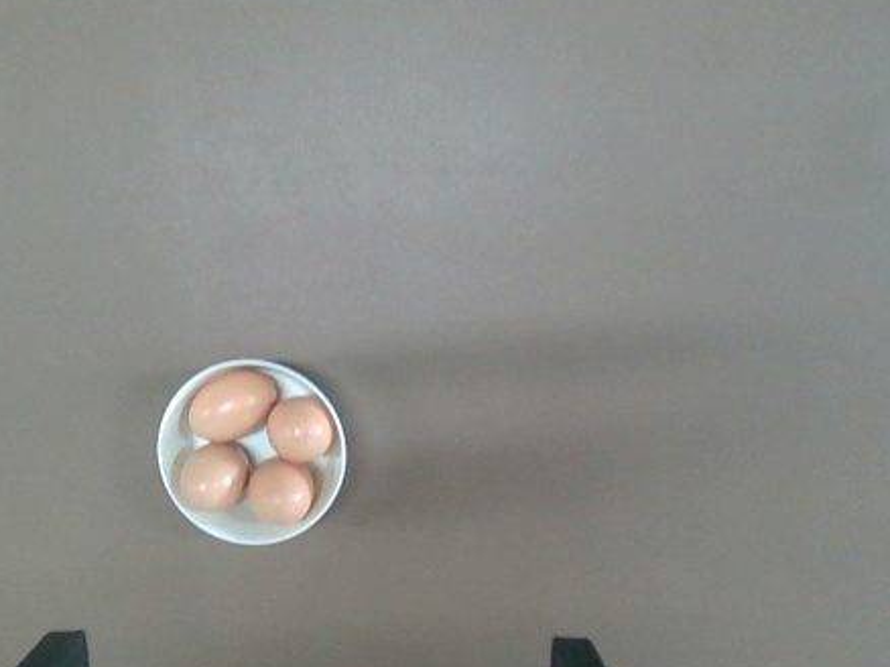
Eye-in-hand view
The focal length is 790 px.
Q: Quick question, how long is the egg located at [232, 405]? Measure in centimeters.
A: about 5.9 cm
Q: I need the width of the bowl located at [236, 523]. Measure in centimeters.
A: about 12.1 cm
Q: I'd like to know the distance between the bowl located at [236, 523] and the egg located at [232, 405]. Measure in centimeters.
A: about 7.8 cm
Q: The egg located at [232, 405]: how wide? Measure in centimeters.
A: about 4.1 cm
